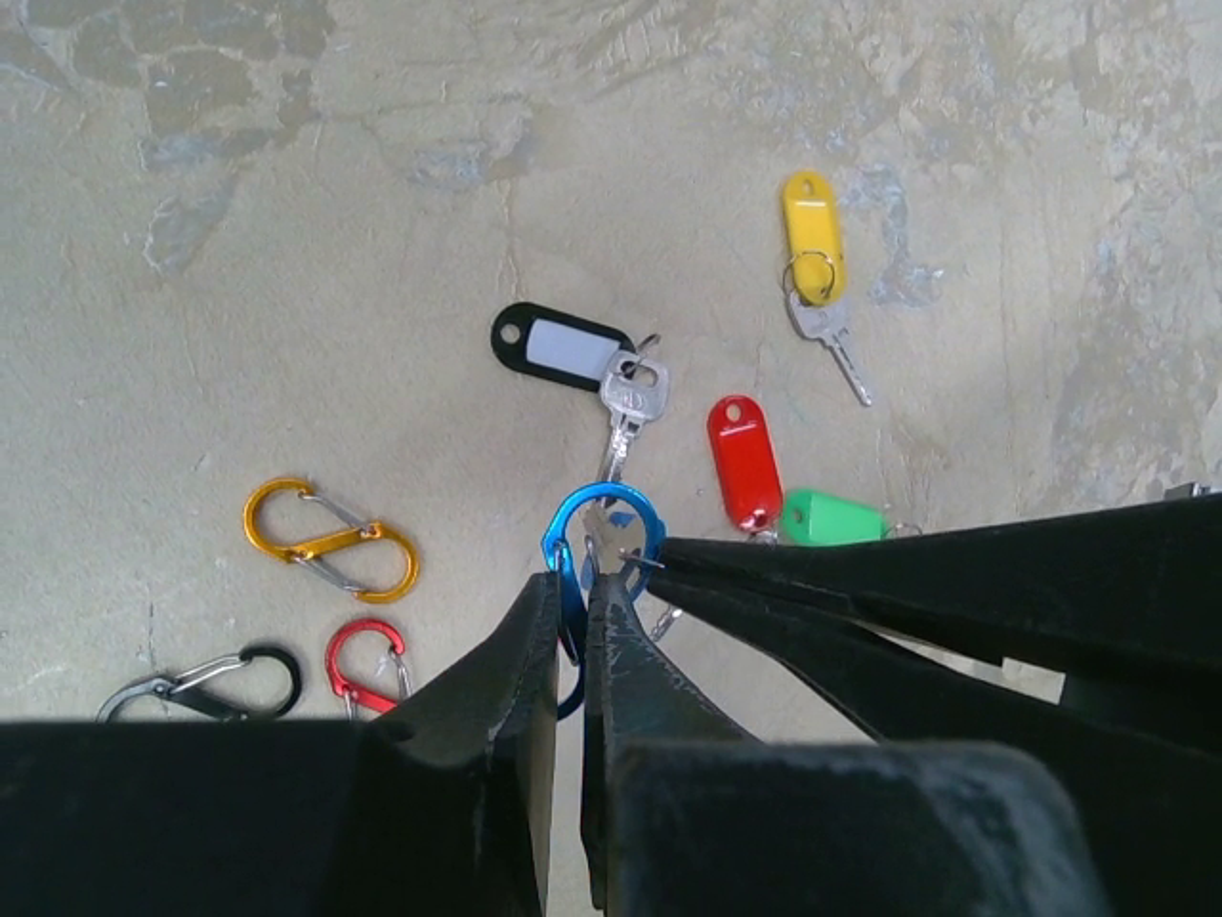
**Question:** If I poke the orange S-shaped clip near x=308, y=553 on its left side, will it slide toward the centre of the photo?
**Answer:** yes

**Question:** To bring the orange S-shaped clip near x=308, y=553 toward the yellow plastic tag near x=808, y=201, should the gripper drag it rightward in the image?
**Answer:** yes

**Question:** To tow the green plastic tag near x=816, y=520 closer to the centre of the photo, which side of it should the rope be tied to, right or left?
**Answer:** left

**Question:** To centre the yellow plastic tag near x=808, y=201 by trimming the frame, which side should I trim, left or right?
**Answer:** left

